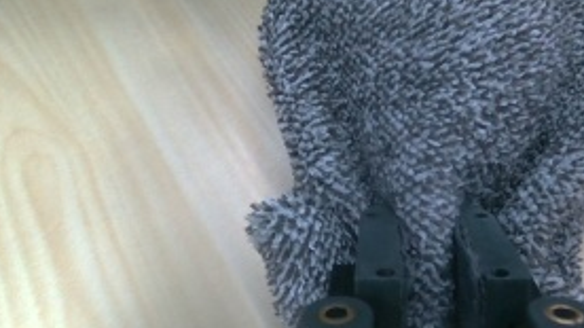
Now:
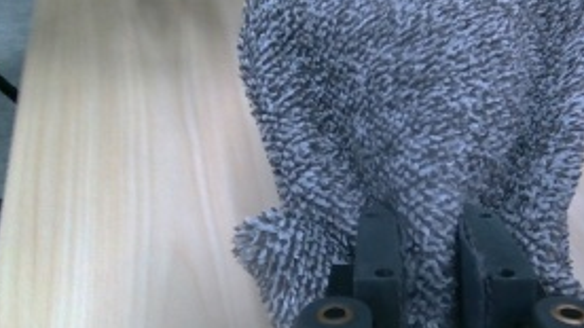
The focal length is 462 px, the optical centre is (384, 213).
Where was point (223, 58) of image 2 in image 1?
out of view
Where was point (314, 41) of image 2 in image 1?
moved
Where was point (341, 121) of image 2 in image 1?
moved
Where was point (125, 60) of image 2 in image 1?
out of view
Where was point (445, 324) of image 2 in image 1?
moved
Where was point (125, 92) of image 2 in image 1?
out of view
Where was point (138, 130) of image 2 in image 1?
out of view
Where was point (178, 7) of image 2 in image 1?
out of view
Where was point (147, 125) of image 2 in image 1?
out of view
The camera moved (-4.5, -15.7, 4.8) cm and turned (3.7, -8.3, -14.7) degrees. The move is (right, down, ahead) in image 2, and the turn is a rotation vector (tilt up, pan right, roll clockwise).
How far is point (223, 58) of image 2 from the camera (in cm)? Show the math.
Same point in image 1: out of view, so can't triangulate
Estimated depth ≈ 24.2 cm
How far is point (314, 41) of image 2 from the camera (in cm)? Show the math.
Same point in image 1: it moved, so can't triangulate
Estimated depth ≈ 10.7 cm
